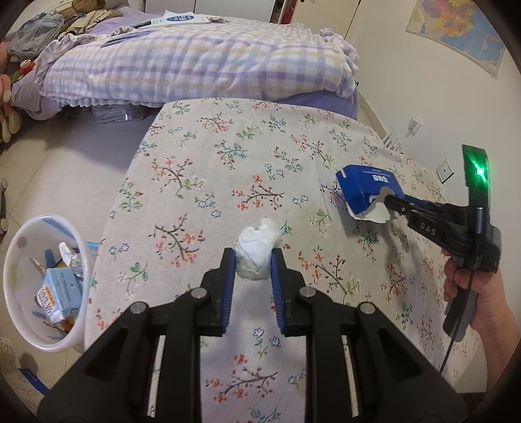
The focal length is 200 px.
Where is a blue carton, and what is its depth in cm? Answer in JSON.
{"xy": [362, 182], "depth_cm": 21.7}
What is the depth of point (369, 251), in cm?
22.1
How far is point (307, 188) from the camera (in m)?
0.26
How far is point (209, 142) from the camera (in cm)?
26.8
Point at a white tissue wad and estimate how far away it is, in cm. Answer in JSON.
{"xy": [254, 246], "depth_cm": 11.7}
